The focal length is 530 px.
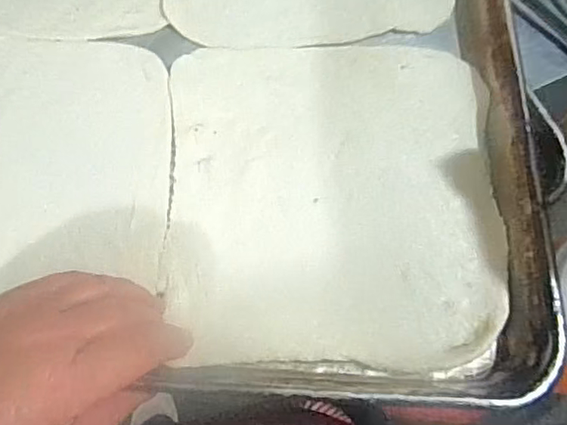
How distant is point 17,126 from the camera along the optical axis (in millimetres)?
305

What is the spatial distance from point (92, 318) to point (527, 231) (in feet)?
0.772

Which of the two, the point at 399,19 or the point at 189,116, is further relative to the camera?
the point at 399,19

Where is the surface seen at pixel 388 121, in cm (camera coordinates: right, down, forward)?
(6.1, -5.7, 34.2)

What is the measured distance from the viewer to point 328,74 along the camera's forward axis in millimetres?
347

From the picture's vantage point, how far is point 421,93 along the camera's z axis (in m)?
0.350

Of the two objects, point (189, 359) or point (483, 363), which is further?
point (483, 363)

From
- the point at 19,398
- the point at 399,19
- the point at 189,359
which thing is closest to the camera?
the point at 19,398

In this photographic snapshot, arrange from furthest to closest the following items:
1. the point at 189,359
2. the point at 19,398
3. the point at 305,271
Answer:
1. the point at 305,271
2. the point at 189,359
3. the point at 19,398

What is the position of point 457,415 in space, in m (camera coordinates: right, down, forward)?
(0.322, 0.390, 1.149)

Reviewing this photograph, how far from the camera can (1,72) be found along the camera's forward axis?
1.027 ft

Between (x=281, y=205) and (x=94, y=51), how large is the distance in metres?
0.158

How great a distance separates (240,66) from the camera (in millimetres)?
342

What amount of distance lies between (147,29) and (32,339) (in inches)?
8.50

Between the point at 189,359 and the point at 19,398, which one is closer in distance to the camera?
the point at 19,398

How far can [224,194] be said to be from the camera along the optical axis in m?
0.317

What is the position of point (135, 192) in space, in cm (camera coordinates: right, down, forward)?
(-8.8, -1.2, 30.5)

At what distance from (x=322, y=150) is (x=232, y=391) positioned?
0.490 feet

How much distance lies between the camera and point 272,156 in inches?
12.91

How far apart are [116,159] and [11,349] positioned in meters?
0.134

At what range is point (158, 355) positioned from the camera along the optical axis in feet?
0.775

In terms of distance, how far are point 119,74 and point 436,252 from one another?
8.57 inches

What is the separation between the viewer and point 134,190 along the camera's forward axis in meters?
0.305
